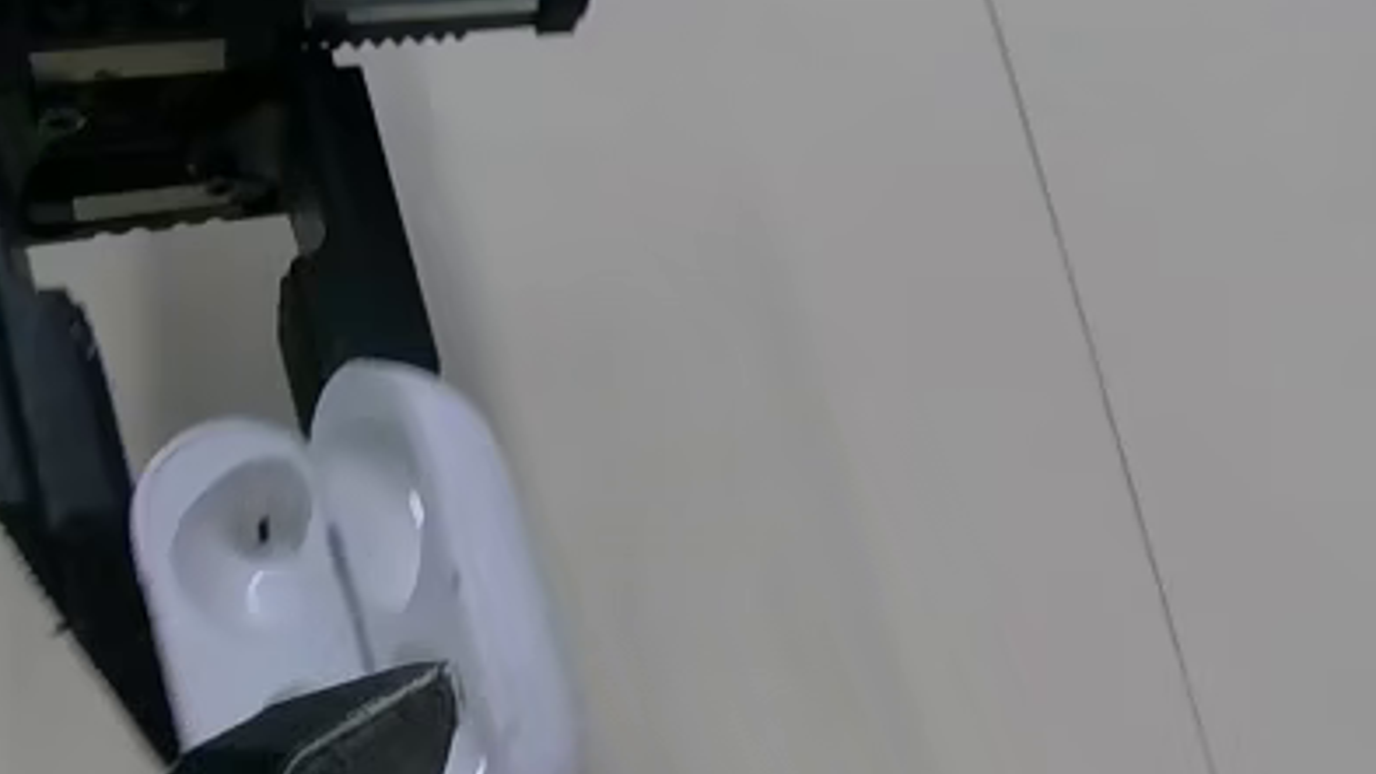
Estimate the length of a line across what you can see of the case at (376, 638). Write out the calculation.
True span ~ 3.6 cm
Edges: (172, 700), (544, 588)
Span in pixels = sqrt((544 - 172)**2 + (700 - 588)**2) = 388 px
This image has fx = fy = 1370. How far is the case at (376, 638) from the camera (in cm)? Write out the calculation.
Distance = focal length * true span / span in pixels = 1370 * 3.6 / 388 = 12.7 cm
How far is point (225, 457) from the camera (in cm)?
12.9
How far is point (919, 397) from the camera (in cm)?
31.3
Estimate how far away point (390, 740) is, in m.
0.088
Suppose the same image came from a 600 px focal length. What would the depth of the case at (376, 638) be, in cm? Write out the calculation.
Distance = focal length * true span / span in pixels = 600 * 3.6 / 388 = 5.6 cm
